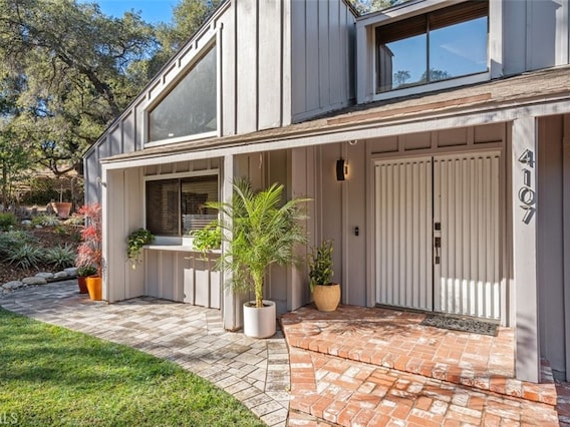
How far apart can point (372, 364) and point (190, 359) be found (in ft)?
6.68

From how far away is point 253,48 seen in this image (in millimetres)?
5770

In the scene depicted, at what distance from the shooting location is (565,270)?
3967mm

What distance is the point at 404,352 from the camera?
390 cm

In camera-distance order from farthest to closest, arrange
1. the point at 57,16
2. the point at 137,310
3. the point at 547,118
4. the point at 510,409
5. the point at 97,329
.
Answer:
1. the point at 57,16
2. the point at 137,310
3. the point at 97,329
4. the point at 547,118
5. the point at 510,409

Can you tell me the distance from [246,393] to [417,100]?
423 centimetres

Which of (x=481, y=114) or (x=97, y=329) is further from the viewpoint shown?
(x=97, y=329)

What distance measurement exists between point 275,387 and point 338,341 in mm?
1068

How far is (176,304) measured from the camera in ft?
21.9

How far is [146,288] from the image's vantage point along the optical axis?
24.0ft

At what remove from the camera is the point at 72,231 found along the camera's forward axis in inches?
462

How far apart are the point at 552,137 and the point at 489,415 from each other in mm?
2919

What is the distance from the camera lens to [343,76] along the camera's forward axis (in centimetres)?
654

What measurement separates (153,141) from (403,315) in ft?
17.9

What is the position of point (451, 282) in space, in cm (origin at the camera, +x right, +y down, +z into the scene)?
(228, 95, 510)

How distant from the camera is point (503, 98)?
10.7 ft

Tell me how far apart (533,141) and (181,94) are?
5.63 m

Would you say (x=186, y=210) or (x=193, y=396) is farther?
(x=186, y=210)

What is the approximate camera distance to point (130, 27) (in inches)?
597

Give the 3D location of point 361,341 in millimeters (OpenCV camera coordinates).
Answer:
(886, 1480, 4273)

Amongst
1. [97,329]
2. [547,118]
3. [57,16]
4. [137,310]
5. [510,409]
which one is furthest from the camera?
[57,16]

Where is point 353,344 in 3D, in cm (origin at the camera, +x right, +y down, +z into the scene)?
(78, 149, 419)

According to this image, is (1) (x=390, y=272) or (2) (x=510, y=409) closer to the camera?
(2) (x=510, y=409)
